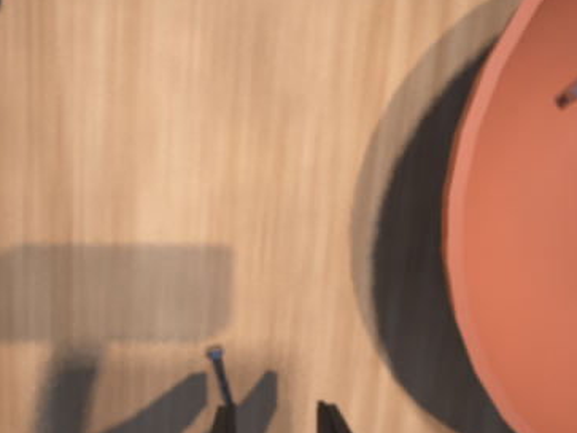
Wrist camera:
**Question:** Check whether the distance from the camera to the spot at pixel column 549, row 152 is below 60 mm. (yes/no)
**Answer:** no

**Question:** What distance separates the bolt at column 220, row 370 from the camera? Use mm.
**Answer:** 122 mm

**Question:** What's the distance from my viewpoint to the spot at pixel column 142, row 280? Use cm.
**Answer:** 12.0 cm

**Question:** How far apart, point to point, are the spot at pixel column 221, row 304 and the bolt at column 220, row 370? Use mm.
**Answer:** 20 mm

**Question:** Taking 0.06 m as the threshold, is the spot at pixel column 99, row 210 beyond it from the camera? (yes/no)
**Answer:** yes

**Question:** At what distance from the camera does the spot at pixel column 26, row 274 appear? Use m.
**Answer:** 0.116 m

